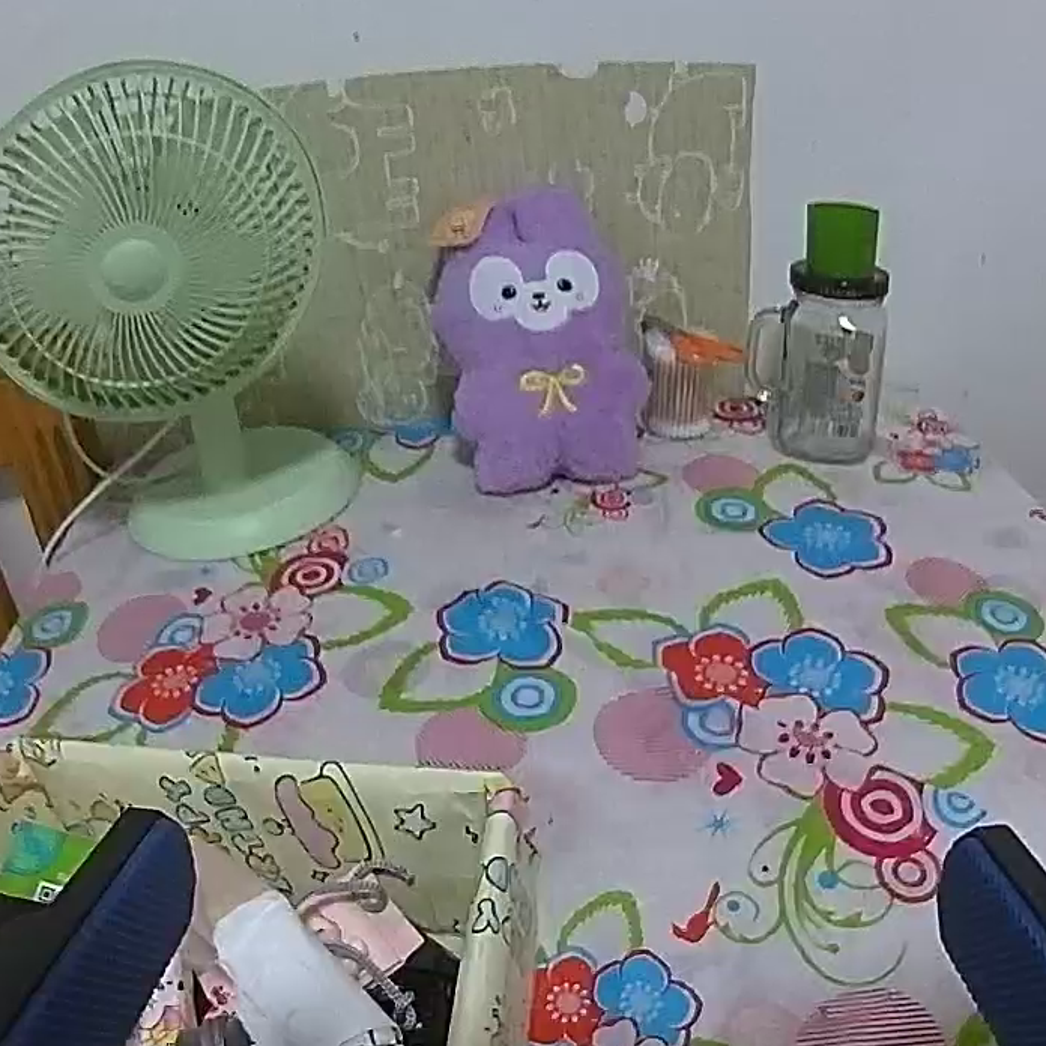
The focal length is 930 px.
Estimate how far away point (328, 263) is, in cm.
69.6
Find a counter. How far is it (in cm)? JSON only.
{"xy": [701, 710], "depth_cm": 45.8}
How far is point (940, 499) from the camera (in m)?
0.627
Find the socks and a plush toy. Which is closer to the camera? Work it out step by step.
Socks: pixel (310, 994), depth ~ 22.3 cm
Plush toy: pixel (541, 343), depth ~ 62.9 cm
Comparison: 22.3 < 62.9
Closer: socks
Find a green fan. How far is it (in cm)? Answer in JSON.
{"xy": [143, 290], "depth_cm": 45.4}
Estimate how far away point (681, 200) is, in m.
0.706
